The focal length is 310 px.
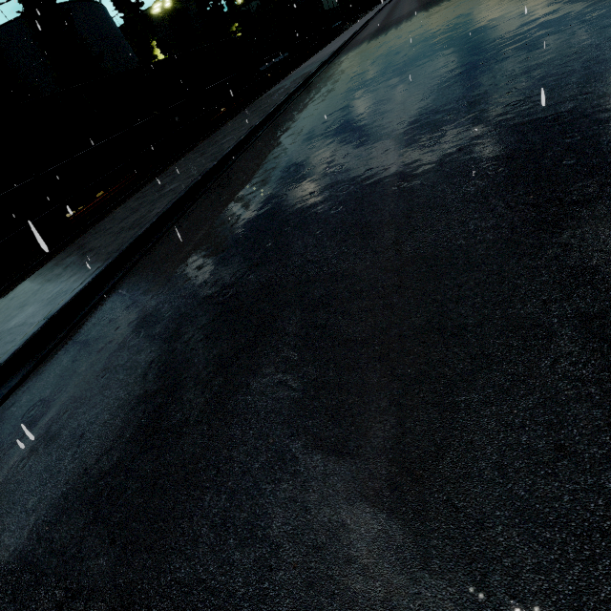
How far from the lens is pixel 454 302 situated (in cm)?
222

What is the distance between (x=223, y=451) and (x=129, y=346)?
2482 mm

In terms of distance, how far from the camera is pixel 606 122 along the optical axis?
299cm

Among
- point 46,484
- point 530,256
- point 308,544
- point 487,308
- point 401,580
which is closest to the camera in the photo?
point 401,580

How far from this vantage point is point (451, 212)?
9.93 ft

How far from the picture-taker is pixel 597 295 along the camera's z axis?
5.97 ft

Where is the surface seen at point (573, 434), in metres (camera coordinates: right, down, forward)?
(1.23, 0.59, 1.40)

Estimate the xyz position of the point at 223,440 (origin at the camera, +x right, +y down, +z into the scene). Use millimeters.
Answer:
(-593, 981, 2219)

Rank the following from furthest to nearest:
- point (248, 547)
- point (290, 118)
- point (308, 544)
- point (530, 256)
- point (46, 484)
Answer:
point (290, 118) > point (46, 484) > point (530, 256) > point (248, 547) > point (308, 544)

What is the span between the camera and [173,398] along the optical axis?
2.80 meters

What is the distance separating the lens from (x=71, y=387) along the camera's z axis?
3787 millimetres

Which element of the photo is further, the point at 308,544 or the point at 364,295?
the point at 364,295

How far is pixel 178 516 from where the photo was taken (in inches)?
76.8

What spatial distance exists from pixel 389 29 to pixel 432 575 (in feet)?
97.0

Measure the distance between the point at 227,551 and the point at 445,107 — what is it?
6.60 meters

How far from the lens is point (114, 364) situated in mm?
3738

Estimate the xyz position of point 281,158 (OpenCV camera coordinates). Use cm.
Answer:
(-61, -368, 767)

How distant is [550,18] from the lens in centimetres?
641

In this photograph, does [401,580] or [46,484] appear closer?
[401,580]

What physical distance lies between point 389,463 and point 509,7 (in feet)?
44.4

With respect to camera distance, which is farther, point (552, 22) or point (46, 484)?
point (552, 22)

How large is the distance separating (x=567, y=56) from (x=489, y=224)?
4.26 meters

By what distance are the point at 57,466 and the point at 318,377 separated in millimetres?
2610
